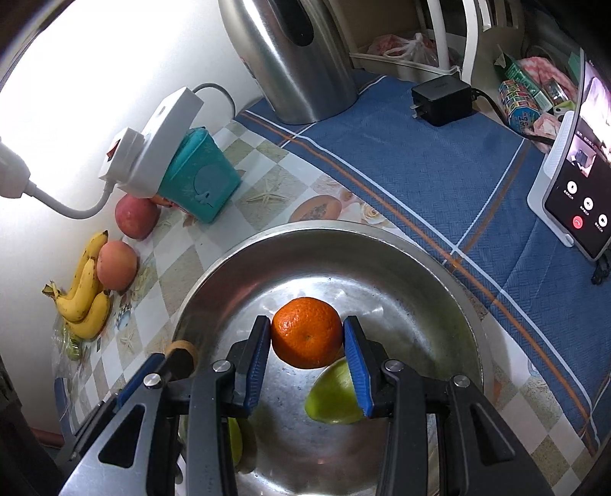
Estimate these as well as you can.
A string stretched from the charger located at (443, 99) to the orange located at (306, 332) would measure 9.9 inches.
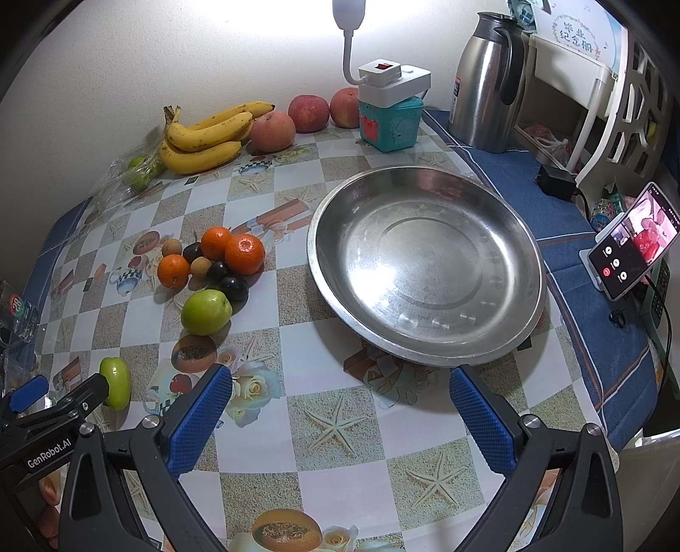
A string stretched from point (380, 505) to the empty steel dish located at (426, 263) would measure 8.7 inches.
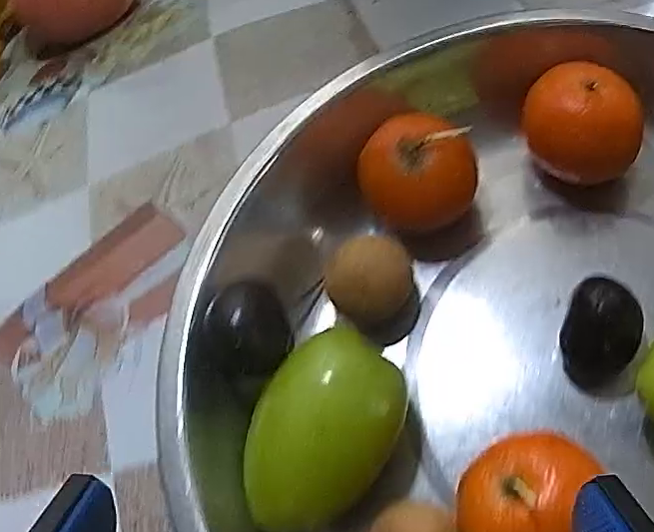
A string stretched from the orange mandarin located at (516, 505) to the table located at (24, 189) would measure 9.6 inches.
